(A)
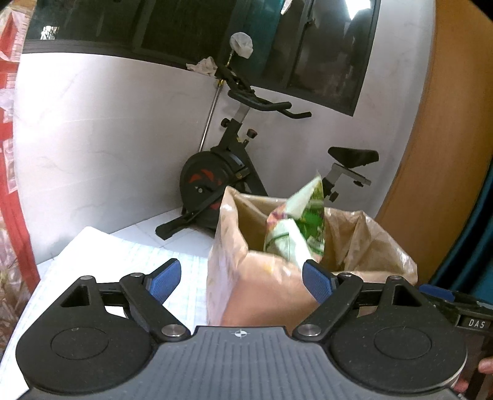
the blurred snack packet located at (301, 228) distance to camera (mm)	279
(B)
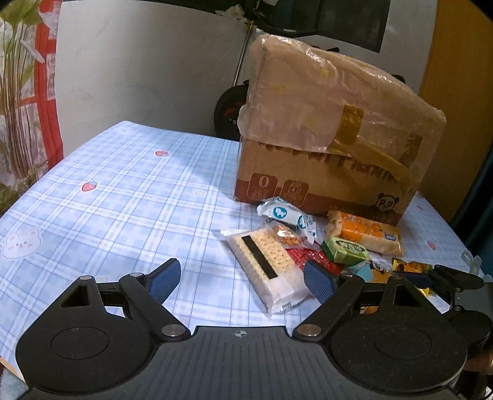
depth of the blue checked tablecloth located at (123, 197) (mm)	290
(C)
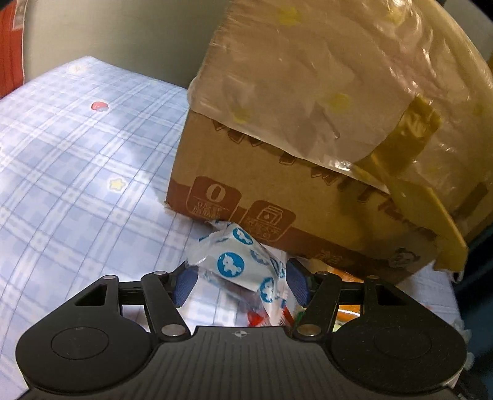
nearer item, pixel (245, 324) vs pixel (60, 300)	pixel (60, 300)
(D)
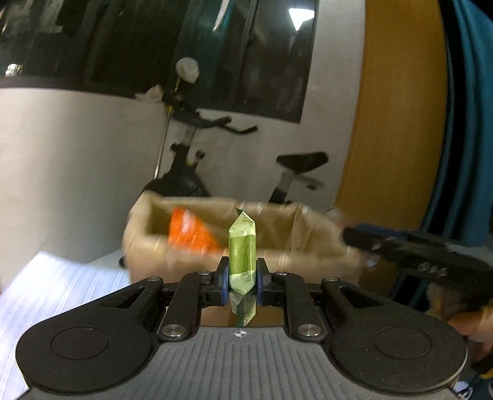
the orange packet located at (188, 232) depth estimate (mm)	287
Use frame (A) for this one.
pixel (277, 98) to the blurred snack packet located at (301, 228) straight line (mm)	1255
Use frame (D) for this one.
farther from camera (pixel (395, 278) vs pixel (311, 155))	pixel (311, 155)
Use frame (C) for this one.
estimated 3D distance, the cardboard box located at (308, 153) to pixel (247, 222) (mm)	77
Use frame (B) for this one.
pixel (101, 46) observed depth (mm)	707
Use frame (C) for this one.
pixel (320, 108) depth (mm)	107
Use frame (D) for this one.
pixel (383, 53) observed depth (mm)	496
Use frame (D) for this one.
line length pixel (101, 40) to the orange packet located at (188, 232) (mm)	1380
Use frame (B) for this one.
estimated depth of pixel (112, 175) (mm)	327
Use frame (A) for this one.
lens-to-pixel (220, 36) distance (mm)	1345
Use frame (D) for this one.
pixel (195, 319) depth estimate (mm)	66
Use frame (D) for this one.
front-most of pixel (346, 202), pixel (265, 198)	pixel (346, 202)
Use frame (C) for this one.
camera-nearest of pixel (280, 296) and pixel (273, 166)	pixel (273, 166)
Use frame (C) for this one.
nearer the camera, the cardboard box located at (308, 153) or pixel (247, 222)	cardboard box located at (308, 153)
